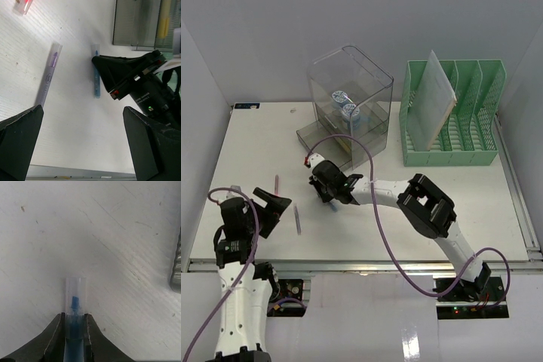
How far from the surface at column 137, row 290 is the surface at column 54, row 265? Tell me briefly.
Just about 5.5 cm.
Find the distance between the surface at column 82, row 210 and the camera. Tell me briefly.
14.6 cm from the camera.
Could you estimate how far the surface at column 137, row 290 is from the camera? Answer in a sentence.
It's 14.3 cm away.
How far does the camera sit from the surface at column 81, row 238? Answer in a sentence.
It's roughly 14.6 cm from the lens.
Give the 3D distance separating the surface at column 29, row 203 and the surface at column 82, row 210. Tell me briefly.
About 3.4 cm.
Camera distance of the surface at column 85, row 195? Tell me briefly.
14.6 cm.
